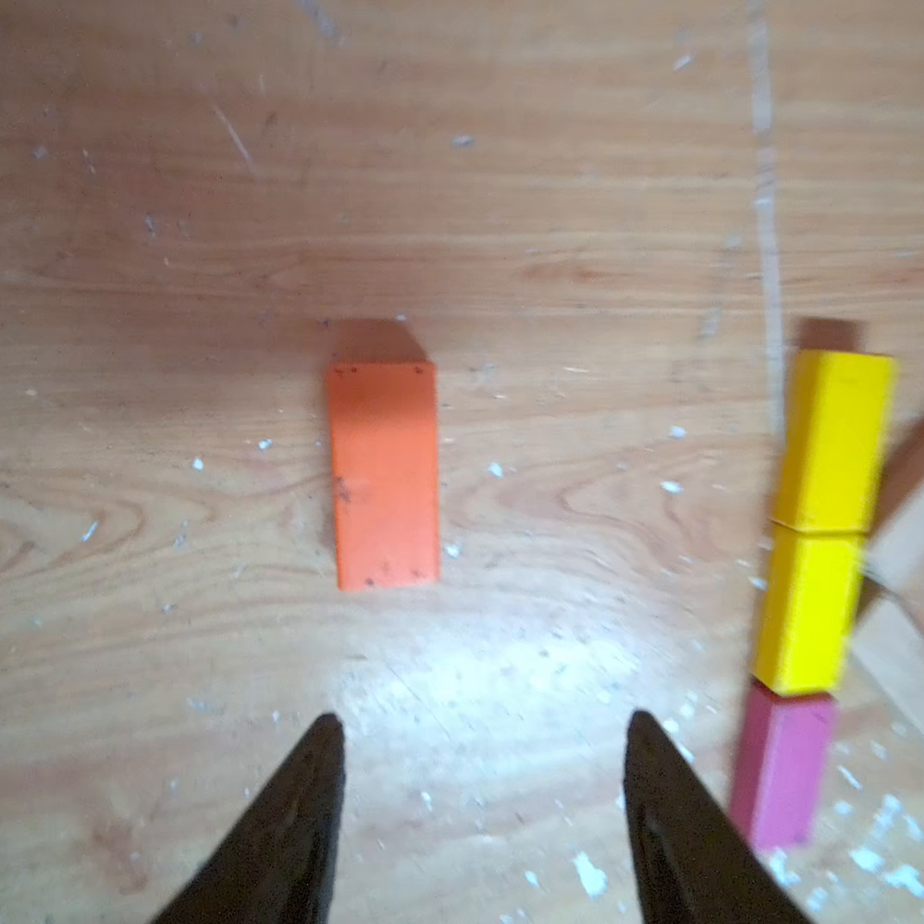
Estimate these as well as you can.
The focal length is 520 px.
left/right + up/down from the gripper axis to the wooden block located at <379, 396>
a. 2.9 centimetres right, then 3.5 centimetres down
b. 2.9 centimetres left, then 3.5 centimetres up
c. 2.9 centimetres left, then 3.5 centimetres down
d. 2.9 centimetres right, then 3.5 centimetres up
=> b
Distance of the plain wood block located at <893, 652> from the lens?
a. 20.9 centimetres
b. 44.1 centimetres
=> a
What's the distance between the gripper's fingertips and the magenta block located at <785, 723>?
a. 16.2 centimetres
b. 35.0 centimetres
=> a
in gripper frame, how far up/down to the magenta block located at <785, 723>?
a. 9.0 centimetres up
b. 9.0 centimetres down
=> b
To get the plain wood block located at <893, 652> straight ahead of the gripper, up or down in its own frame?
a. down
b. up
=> a
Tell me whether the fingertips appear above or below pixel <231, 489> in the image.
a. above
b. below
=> b
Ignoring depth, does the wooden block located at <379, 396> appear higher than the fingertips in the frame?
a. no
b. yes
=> b
